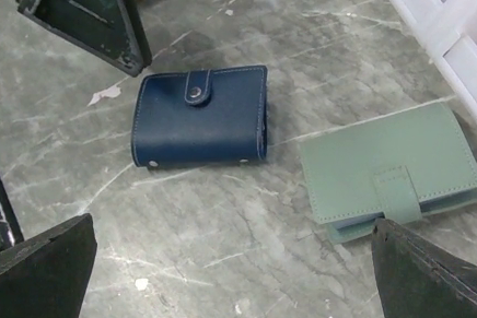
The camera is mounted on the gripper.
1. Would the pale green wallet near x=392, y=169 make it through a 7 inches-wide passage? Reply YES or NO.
YES.
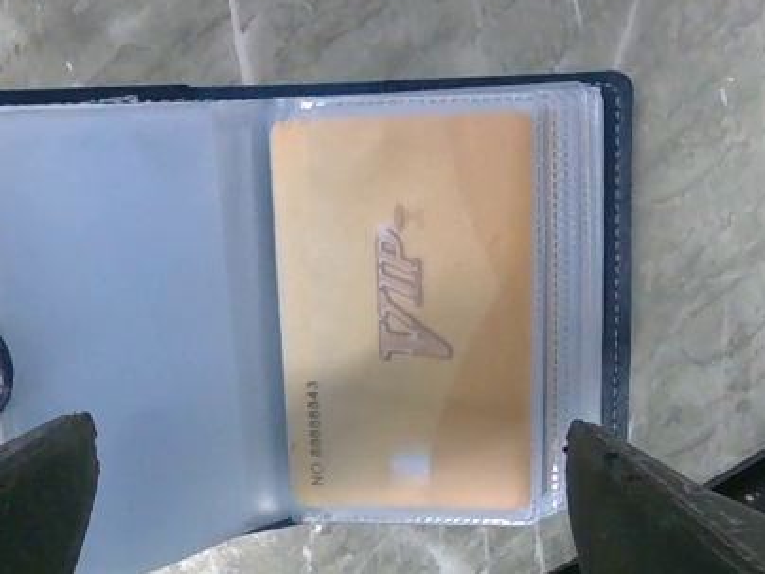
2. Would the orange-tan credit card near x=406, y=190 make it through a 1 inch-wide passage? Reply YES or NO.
NO.
